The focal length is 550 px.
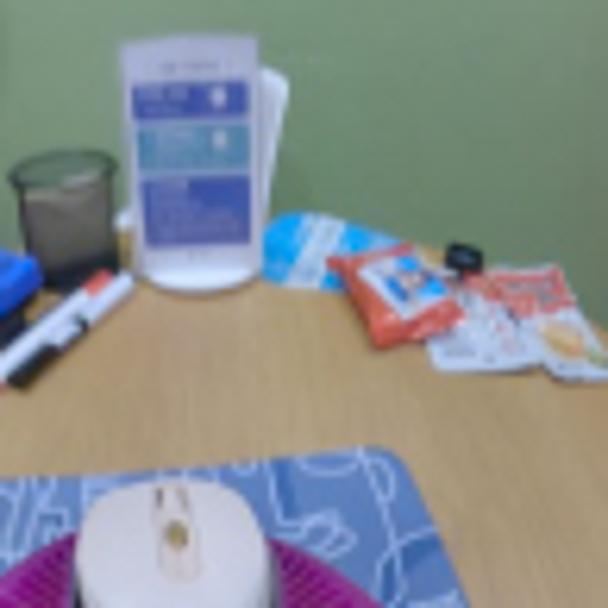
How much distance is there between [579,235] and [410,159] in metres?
0.592

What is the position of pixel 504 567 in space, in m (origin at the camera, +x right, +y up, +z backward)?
(0.119, -0.138, -0.262)

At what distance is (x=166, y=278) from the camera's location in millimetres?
437

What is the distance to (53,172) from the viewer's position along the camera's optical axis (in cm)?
41.1

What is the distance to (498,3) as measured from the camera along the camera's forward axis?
1.072 metres

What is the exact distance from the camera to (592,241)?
1.450m

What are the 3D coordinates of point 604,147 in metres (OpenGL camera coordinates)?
(0.858, 0.428, -1.292)

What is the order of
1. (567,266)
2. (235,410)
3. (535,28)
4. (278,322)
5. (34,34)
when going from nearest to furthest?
1. (235,410)
2. (278,322)
3. (34,34)
4. (535,28)
5. (567,266)

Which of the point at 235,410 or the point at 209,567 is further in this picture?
the point at 235,410

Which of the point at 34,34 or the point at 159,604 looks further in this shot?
the point at 34,34

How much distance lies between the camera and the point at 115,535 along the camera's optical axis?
0.124 meters

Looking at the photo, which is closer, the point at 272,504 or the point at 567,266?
the point at 272,504

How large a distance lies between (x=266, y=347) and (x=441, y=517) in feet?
0.581

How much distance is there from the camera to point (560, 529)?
286mm

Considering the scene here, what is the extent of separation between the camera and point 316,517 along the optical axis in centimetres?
27.3

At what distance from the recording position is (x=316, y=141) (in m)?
1.218

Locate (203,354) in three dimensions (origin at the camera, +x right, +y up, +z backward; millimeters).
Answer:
(-70, -35, -382)

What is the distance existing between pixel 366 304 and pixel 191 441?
0.593 feet

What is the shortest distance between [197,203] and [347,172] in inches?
35.28

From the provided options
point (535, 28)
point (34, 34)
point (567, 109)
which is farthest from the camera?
point (567, 109)

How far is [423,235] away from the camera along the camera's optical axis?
1381 millimetres

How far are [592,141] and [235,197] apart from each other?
126.3 centimetres

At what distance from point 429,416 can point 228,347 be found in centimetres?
15.0
